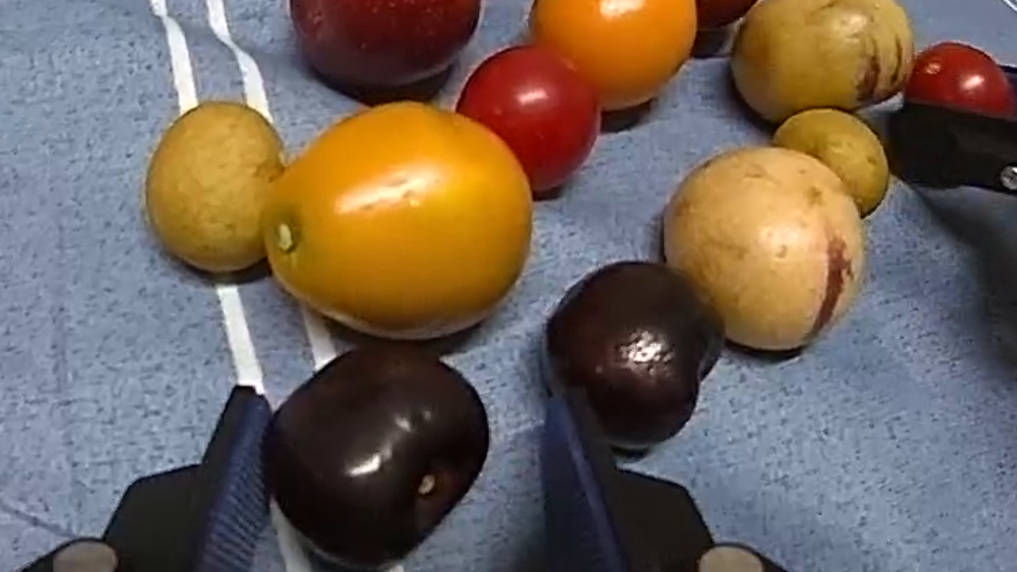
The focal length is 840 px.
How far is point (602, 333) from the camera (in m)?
0.122
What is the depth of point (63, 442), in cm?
11.6
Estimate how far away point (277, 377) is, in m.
0.131
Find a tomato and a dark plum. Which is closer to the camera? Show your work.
Tomato: pixel (962, 78), depth: about 16.9 cm
Dark plum: pixel (378, 455), depth: about 10.6 cm
Comparison: 10.6 < 16.9
Closer to the camera: dark plum
